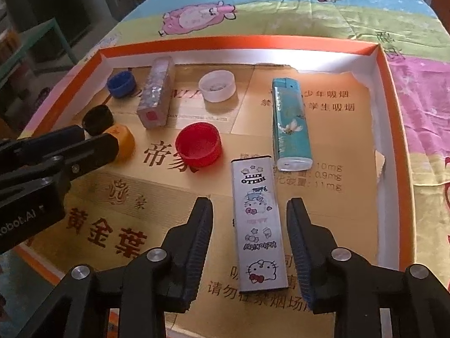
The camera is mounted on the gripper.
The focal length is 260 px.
The red cap at (198,142) or the white Hello Kitty lighter, which one's closer? Answer in a sentence.
In the depth comparison of the white Hello Kitty lighter and the red cap at (198,142), the closer one is the white Hello Kitty lighter.

Would the white cap at (217,84) go between two walls 1.5 cm apart?
No

If you stretched a string from the red cap at (198,142) straight to the white Hello Kitty lighter at (262,270), how long would it be? Answer in a sentence.
The vector from the red cap at (198,142) to the white Hello Kitty lighter at (262,270) has a length of 9.4 cm.

What's the depth of the cartoon-print cloth in this frame? Tell me briefly.
The depth of the cartoon-print cloth is 20.5 cm.

Range to the white cap at (217,84)? Answer in a sentence.
The z-distance from the camera to the white cap at (217,84) is 21.2 cm.

